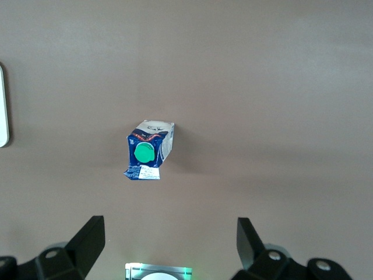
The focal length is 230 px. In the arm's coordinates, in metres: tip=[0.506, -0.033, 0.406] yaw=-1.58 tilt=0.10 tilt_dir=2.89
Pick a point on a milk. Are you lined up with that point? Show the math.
Milk: at (148, 153)
Where the gripper would land: (185, 130)
Error right in the image ~ -0.056 m
Error up in the image ~ -0.004 m
Image right, in the arm's axes = (cos(yaw), sin(yaw)) = (cos(-1.58), sin(-1.58)) = (-0.009, -1.000)
Image up, in the arm's axes = (-sin(yaw), cos(yaw)) = (1.000, -0.009)
Move = error right * image right + error up * image up = -0.056 * (-0.009, -1.000) + (-0.004) * (1.000, -0.009) = (-0.003, 0.056) m
New position = tip + move = (0.506, -0.033) + (-0.003, 0.056) = (0.503, 0.023) m
Length of the move = sqrt((-0.003)**2 + 0.056**2) = 0.056 m
Lined up (within 0.02 m)? 0.056 >= 0.02, so no
